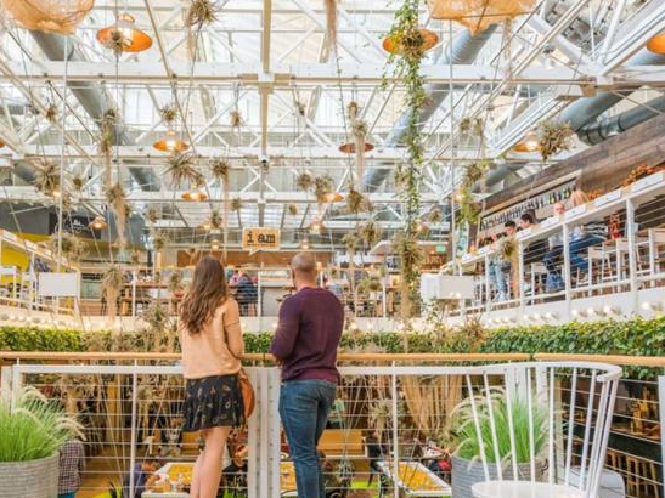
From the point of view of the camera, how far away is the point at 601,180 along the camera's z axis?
39.7ft

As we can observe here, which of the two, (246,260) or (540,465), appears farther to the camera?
(246,260)

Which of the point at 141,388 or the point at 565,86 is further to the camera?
the point at 565,86

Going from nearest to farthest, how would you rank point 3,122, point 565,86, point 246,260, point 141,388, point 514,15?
point 514,15 < point 141,388 < point 565,86 < point 3,122 < point 246,260

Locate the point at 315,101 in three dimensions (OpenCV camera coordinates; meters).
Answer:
(-0.47, -3.56, 16.12)

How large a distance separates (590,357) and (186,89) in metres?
11.9

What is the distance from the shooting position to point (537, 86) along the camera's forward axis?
36.3 ft

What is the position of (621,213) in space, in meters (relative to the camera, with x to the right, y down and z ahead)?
(3.93, -0.48, 9.56)

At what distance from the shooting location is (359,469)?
392 inches

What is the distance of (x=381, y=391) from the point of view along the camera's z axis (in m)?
8.47

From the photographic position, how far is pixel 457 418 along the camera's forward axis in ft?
12.4

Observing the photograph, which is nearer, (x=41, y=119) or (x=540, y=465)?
(x=540, y=465)

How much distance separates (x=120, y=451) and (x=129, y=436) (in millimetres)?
305

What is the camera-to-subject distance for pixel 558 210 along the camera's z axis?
847 cm

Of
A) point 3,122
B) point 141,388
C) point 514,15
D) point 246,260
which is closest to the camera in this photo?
point 514,15

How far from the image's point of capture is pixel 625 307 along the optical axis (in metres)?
6.70

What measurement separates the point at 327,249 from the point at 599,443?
21.5m

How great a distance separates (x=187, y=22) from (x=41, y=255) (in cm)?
480

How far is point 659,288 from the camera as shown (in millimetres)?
6117

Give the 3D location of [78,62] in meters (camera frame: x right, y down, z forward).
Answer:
(-3.74, -2.73, 9.41)

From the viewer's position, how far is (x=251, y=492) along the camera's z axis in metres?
3.27

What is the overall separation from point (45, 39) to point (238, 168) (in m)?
8.08

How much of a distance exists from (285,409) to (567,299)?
556cm
